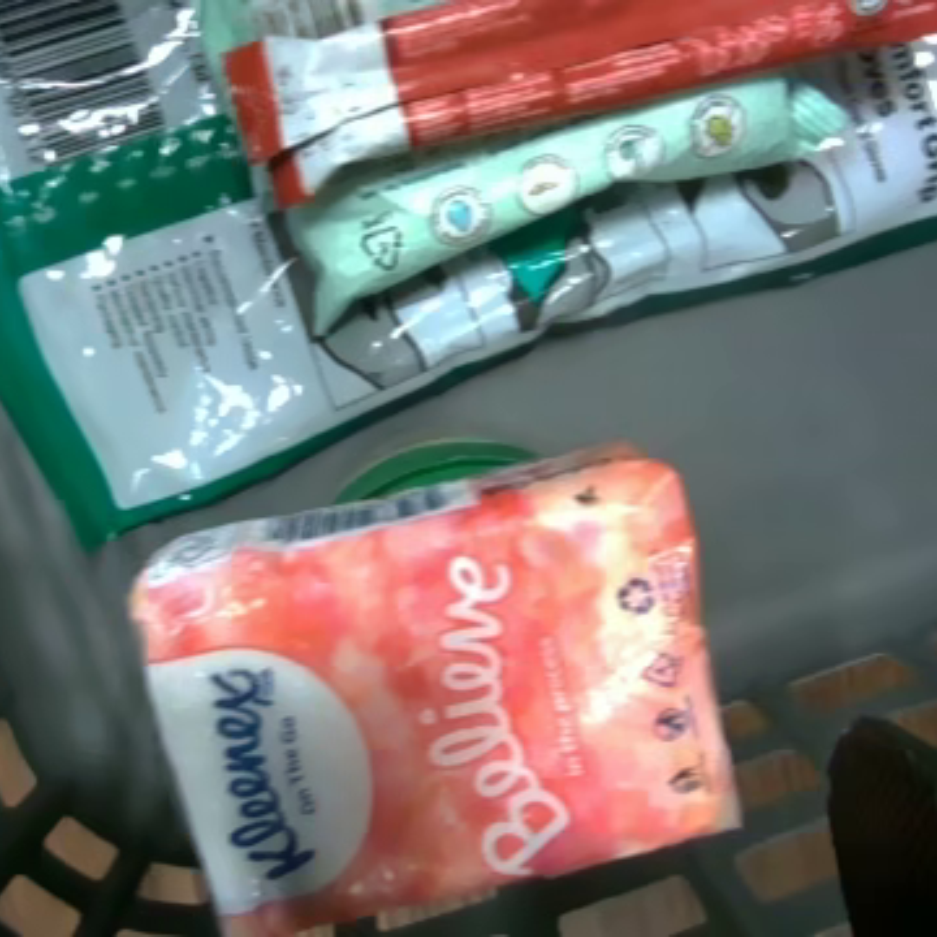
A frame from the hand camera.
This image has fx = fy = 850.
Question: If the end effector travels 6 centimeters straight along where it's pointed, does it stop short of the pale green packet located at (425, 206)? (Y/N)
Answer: Y

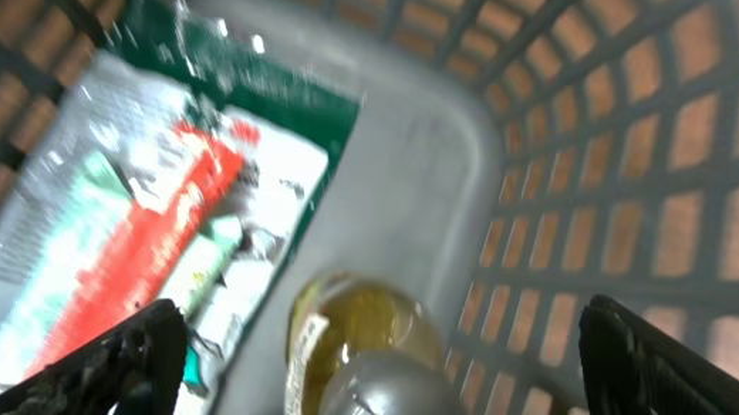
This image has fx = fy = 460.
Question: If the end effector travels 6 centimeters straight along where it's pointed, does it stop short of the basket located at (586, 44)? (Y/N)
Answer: Y

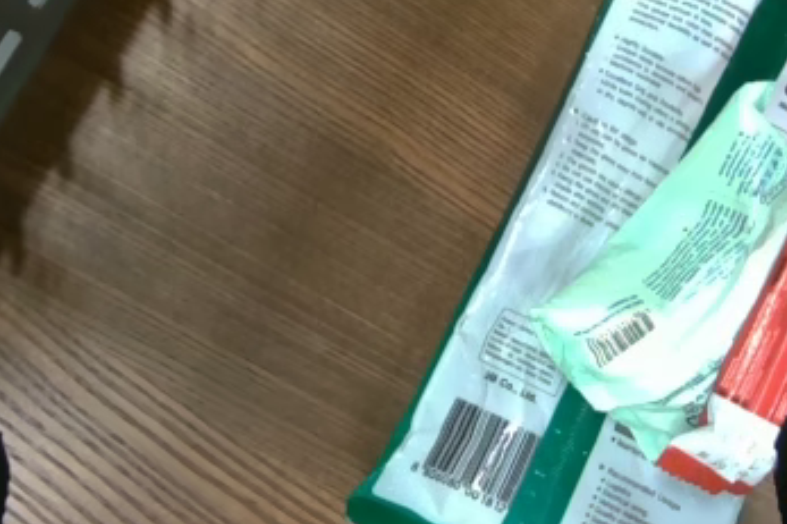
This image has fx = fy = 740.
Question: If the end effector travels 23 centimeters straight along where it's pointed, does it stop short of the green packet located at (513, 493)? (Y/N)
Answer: N

